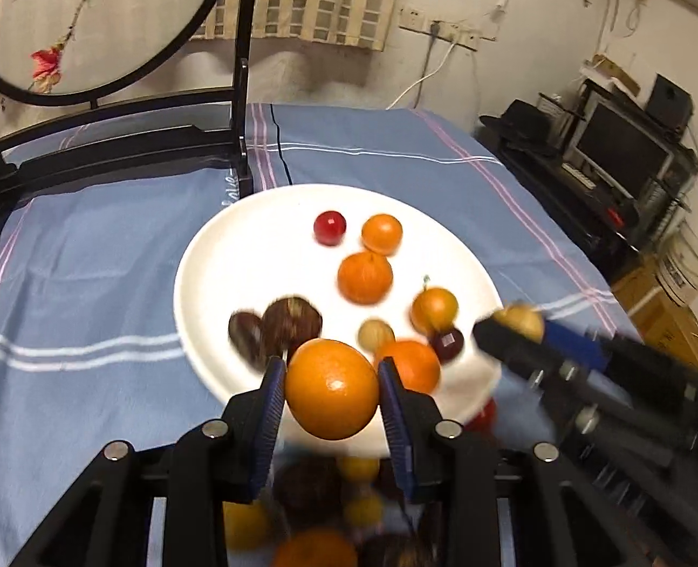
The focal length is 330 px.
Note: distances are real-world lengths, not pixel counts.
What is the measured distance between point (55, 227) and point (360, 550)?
402 millimetres

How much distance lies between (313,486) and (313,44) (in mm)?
1093

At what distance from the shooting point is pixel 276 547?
0.457 ft

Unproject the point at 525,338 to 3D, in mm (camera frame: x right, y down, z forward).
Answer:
(71, 22, 118)

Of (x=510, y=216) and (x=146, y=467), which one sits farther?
(x=510, y=216)

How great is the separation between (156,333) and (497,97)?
1433 mm

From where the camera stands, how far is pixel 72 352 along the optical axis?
0.592ft

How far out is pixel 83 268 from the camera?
231 mm

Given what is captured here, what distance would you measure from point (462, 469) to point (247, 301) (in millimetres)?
210

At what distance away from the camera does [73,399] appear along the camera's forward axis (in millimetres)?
159

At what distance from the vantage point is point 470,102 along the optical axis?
111.8cm

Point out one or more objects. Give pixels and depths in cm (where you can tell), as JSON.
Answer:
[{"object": "monitor", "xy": [608, 150]}, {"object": "round embroidered panel", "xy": [103, 12]}, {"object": "red cherry", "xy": [330, 227], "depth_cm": 28.7}, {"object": "white plate", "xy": [236, 275], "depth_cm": 25.5}, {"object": "blue striped tablecloth", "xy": [66, 281], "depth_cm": 21.7}]

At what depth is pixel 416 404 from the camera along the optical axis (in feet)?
0.301

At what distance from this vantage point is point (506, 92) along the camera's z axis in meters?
1.112

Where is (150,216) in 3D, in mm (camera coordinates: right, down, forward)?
(-206, -71, 295)

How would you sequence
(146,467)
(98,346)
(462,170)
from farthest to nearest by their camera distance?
1. (462,170)
2. (98,346)
3. (146,467)

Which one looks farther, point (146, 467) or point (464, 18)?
point (464, 18)

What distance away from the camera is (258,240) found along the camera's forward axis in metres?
0.282
